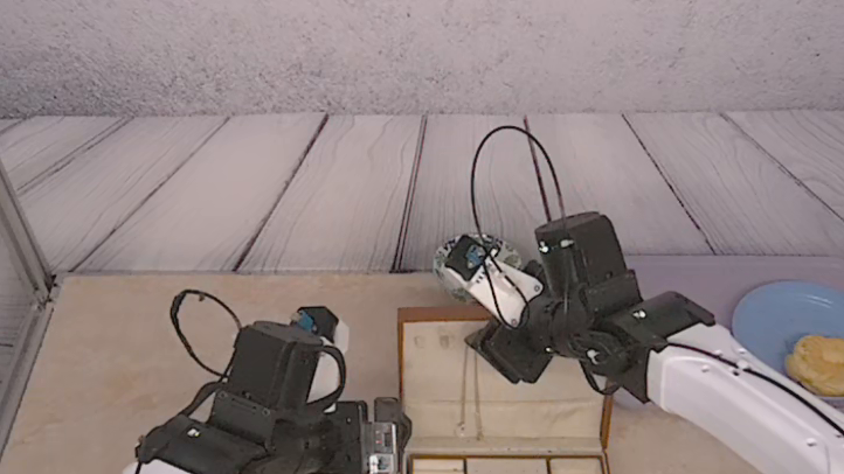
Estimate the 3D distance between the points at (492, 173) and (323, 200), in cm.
22.6
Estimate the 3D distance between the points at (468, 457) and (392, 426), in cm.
23.6
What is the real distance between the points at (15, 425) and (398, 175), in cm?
57.0
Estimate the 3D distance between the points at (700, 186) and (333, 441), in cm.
67.5
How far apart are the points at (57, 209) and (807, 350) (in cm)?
98.4
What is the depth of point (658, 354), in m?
0.64
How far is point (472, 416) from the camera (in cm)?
97.1
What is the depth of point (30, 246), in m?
1.21
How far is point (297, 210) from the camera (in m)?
1.19
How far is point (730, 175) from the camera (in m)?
1.14
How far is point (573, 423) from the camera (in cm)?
97.8
